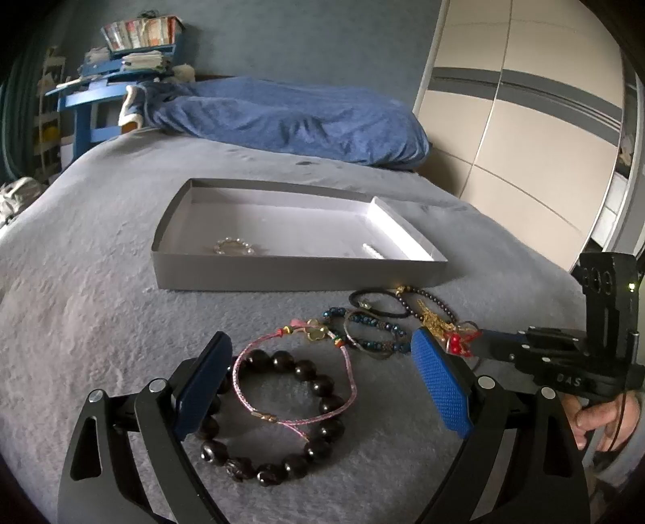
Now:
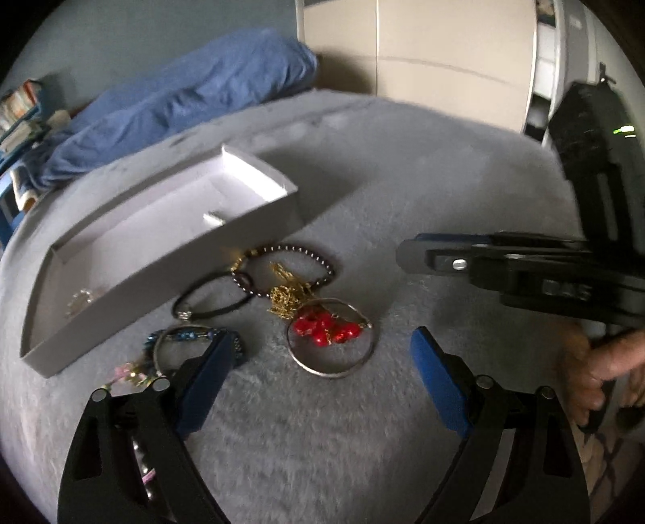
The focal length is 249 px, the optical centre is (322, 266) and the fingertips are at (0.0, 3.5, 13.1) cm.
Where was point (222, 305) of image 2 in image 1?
[391, 311]
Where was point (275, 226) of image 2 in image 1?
[423, 278]
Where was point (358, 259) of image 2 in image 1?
[467, 319]
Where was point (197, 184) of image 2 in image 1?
[345, 214]
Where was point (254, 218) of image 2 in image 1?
[413, 266]
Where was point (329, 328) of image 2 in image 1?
[461, 346]
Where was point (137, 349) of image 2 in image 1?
[312, 313]
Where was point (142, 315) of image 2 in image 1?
[307, 290]
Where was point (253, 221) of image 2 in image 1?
[412, 268]
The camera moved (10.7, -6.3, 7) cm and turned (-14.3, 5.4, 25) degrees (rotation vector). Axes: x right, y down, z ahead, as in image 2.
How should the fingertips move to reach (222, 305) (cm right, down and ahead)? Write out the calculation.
In image 1: (391, 311)
Lens distortion: small
Corrected for the turn = (391, 311) rotated by (14.3, -5.4, -25) degrees = (366, 222)
Disparity in x = 366 - 222 = 144 px
Pixels from centre = 366 - 322 = 44 px
Depth = (focal length * move right - pixels from centre * move ahead) / disparity = (249 * 10.7 - 44 * 7) / 144 = (2664.3 - 308) / 144 = 2356.3 / 144 = 16.4 cm
Right of the camera ≈ -7.0 cm
Down from the camera ≈ 2.7 cm
Offset = (right, down, depth) - fingertips = (-7.0, 2.7, 16.4) - (0.0, 3.5, 13.1) = (-7.0, -0.8, 3.3) cm
Would the fingertips close on that exact spot? no
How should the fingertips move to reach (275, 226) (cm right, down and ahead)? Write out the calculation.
In image 1: (423, 278)
Lens distortion: too large to triangulate
Depth ≈ 18.5 cm
Right of the camera = (x - centre x) * depth / focal length = (275 - 322) * 18.5 / 249 = -3.5 cm
Down from the camera = (y - centre y) * depth / focal length = (226 - 266) * 18.5 / 249 = -3.0 cm
Offset = (right, down, depth) - fingertips = (-3.5, -3.0, 18.5) - (0.0, 3.5, 13.1) = (-3.5, -6.5, 5.4) cm
Would the fingertips close on that exact spot? no
